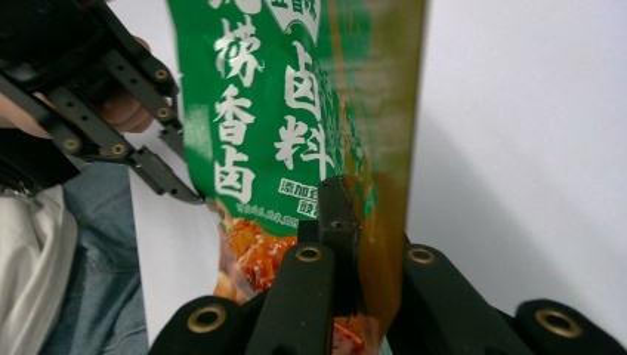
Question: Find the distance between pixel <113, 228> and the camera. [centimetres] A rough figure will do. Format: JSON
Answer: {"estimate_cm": 42}

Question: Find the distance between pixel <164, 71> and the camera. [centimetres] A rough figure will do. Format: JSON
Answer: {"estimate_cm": 18}

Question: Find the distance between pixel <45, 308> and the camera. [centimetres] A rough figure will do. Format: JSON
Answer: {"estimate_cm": 33}

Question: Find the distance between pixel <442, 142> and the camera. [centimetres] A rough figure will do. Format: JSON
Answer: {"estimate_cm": 24}

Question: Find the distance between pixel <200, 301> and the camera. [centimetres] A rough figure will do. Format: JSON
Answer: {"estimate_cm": 6}

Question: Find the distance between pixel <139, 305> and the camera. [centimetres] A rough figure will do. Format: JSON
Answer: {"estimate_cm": 35}

